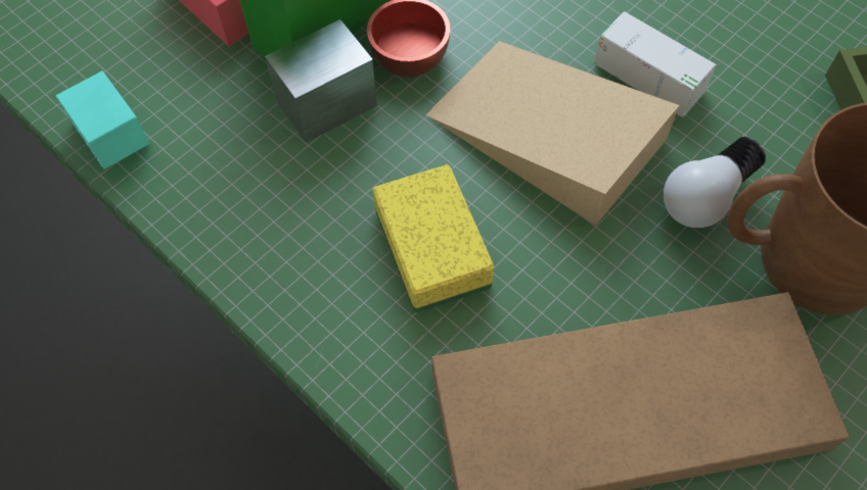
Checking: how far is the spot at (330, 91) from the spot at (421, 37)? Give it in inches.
4
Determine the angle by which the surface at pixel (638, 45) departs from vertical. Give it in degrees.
90
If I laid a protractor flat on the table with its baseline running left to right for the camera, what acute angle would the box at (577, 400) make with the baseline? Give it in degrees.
11
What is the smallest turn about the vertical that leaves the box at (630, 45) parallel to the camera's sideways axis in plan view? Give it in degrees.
40
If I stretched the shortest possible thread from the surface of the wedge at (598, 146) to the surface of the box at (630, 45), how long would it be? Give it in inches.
1
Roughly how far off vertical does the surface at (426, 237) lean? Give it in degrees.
90
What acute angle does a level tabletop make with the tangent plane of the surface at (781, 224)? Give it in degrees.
86
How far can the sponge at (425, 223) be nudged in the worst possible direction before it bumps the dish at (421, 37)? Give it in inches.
4
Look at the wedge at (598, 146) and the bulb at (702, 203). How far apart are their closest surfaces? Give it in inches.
1
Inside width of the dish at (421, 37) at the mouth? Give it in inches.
2
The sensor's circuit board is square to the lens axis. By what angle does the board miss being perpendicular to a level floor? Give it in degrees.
62
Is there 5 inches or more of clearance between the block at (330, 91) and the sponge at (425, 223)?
No
